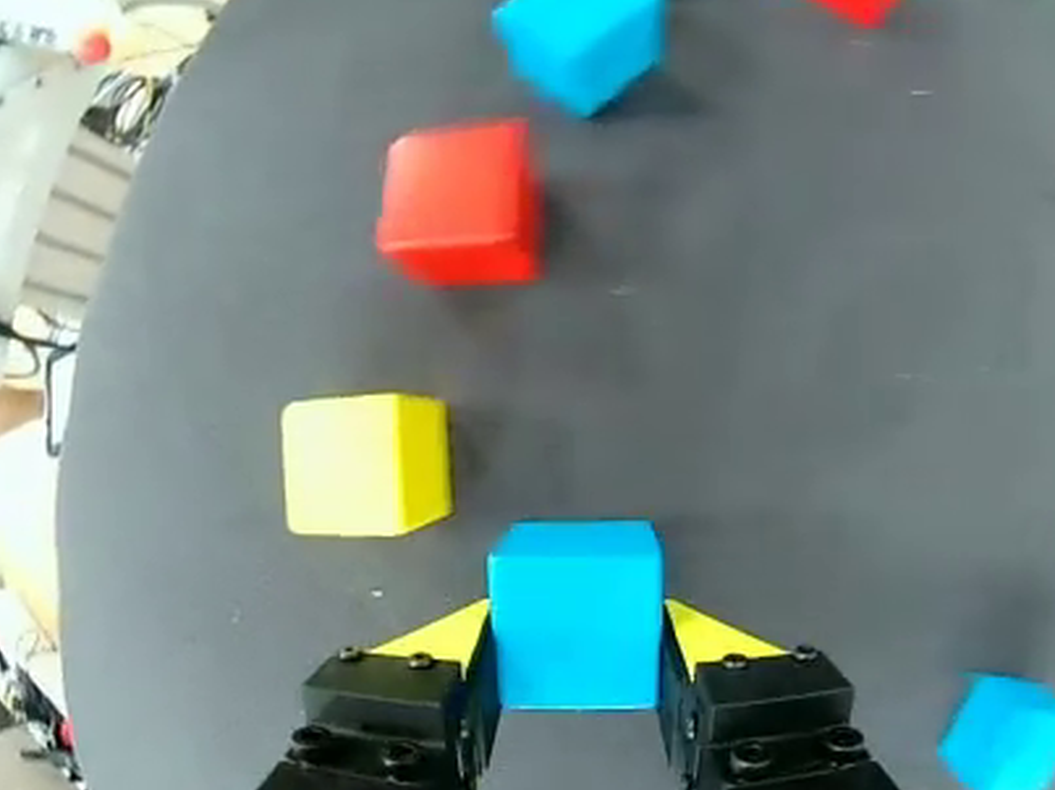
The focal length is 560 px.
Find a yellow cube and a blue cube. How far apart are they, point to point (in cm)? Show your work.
Yellow cube: pixel (362, 453), depth ~ 10.8 cm
Blue cube: pixel (572, 584), depth ~ 9.0 cm
Gap across the image ~ 4.9 cm
Depth gap = 10.8 - 9.0 = 1.8 cm
Distance = sqrt(gap across the image**2 + depth gap**2) = sqrt(4.9**2 + 1.8**2) = 5.2 cm
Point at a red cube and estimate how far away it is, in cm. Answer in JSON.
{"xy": [462, 192], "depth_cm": 11.0}
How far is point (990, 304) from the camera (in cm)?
12.7
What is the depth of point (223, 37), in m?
0.157
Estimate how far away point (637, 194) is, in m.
0.137
